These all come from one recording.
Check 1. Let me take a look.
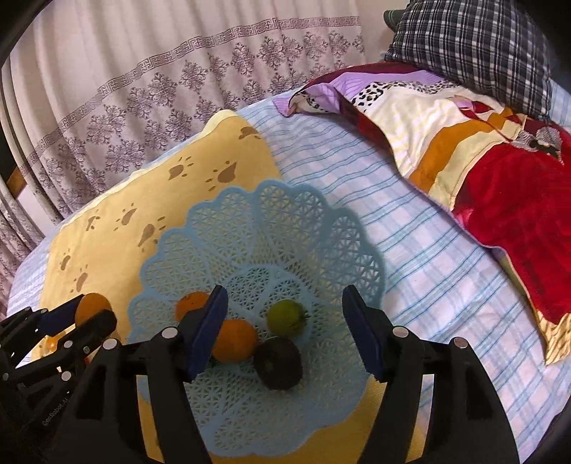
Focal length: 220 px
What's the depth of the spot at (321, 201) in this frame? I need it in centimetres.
Approx. 16.1cm
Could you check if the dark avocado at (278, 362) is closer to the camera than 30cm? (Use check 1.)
Yes
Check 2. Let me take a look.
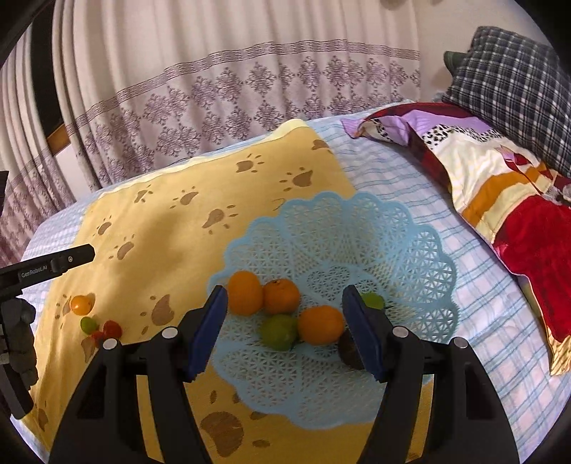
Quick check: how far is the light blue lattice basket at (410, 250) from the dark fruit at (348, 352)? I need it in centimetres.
Approx. 10.8cm
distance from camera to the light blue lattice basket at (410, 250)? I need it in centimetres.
Approx. 18.1cm
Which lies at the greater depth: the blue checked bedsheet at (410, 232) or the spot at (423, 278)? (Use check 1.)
The blue checked bedsheet at (410, 232)
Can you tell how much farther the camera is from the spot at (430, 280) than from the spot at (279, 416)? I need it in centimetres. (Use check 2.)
Approx. 2.2cm
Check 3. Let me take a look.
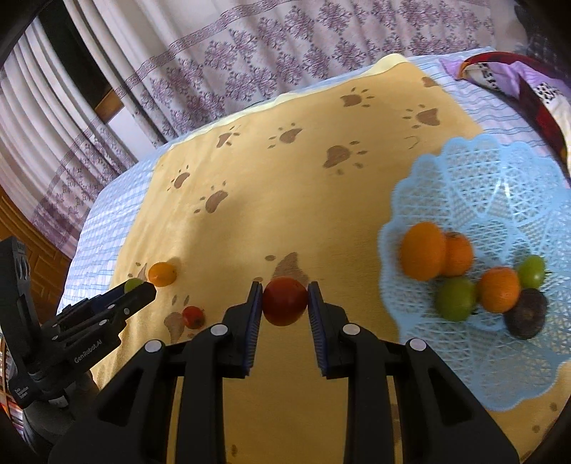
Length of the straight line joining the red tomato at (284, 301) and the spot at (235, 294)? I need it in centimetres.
Approx. 12.6cm
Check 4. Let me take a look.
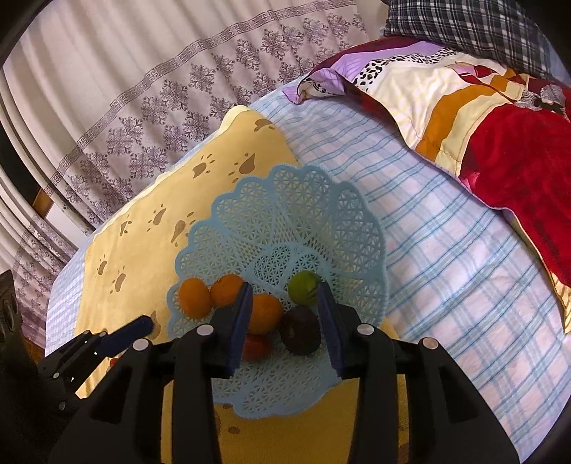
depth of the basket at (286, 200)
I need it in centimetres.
Approx. 21.9cm
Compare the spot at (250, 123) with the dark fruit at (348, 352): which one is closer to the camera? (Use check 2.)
The dark fruit at (348, 352)
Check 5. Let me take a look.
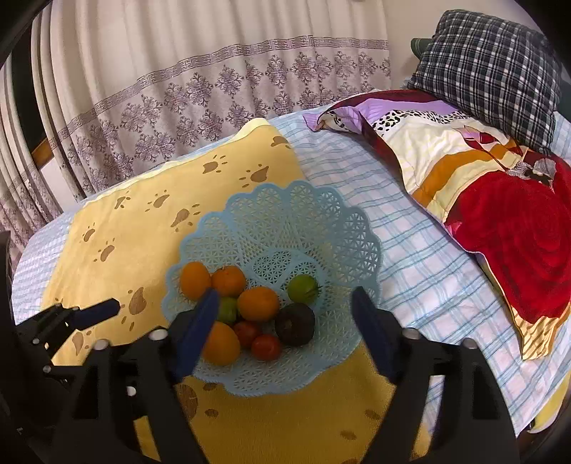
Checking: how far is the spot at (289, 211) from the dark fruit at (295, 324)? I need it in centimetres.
Approx. 13.2cm
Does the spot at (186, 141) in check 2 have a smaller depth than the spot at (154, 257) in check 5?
No
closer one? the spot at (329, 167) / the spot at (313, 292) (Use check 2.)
The spot at (313, 292)
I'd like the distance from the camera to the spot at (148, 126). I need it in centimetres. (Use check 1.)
Approx. 65.4cm
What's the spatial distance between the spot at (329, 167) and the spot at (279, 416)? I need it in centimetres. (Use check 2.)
Approx. 35.9cm
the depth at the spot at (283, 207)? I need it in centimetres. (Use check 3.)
Approx. 26.0cm
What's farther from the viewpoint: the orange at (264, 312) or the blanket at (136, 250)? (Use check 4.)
The blanket
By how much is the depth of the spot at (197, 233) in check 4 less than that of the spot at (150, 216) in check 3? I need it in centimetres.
15.1cm
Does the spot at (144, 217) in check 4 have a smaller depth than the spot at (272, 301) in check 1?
No
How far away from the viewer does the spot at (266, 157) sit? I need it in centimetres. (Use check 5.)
Approx. 41.8cm
